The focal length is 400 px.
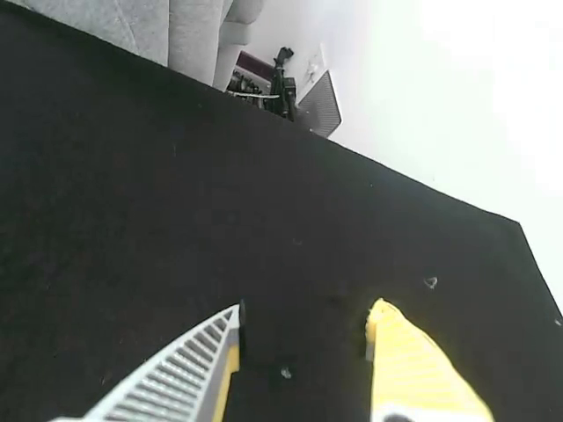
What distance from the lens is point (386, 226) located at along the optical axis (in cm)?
38.9

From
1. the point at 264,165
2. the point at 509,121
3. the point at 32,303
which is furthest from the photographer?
the point at 509,121

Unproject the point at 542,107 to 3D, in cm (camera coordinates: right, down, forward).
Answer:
(45.4, -16.7, 67.3)

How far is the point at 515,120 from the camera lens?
70.6 centimetres

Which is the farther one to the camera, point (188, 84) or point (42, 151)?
point (188, 84)

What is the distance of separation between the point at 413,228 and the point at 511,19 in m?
0.577

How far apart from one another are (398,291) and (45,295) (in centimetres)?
26.8

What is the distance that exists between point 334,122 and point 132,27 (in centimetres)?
75.8

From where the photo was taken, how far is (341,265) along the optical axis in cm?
32.1

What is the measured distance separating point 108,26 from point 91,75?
12.0 cm

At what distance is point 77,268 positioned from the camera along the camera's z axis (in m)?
0.208

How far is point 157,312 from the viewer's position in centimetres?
21.6

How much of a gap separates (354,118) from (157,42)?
696 millimetres

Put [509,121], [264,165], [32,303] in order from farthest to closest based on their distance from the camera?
[509,121], [264,165], [32,303]

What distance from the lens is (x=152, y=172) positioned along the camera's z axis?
0.260 m

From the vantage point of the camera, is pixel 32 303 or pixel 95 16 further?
pixel 95 16

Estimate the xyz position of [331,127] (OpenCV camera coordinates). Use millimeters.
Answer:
(159, -217, 1079)

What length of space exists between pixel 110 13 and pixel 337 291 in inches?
12.53

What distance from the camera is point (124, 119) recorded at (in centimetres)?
27.2

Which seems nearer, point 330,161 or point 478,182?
point 330,161

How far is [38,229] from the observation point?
0.209 m

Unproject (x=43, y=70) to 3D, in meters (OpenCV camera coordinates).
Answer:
(-0.149, -0.089, 0.261)

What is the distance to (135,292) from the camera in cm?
21.5
